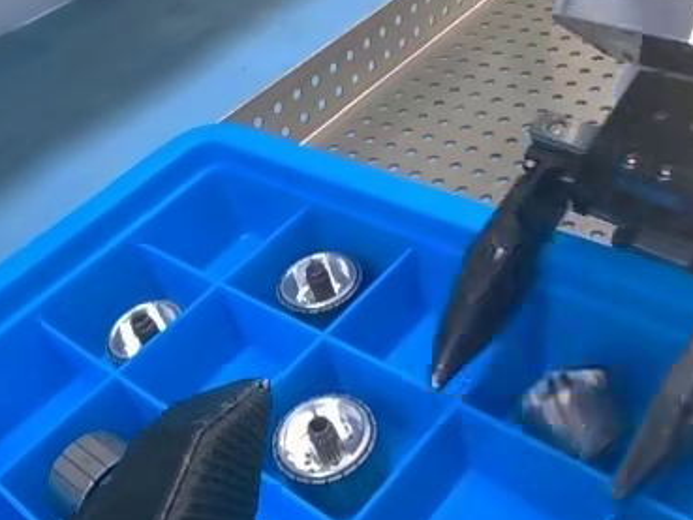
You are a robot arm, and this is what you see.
### For this image, is the point at (455, 207) less than 42 cm away from the camera? Yes or no?
Yes.

### What's the depth to the point at (59, 383)? No need to be exact.
About 29 cm.

### Camera-to-point at (656, 421) range? No need to be exact.
About 18 cm.

### How far from the camera would you say the point at (404, 327) is? No need to be exact.
About 28 cm.

### distance from camera to the point at (243, 25)? No need to be exact.
About 55 cm.

### How far into the scene is the point at (30, 494), counting from the camera? No need to be exact.
About 24 cm.

### How far into the scene is the point at (412, 342), counting from the camera? No need to be exact.
About 27 cm.

### how far is it the point at (404, 327) to the point at (30, 494)
No need to be exact.
About 14 cm.

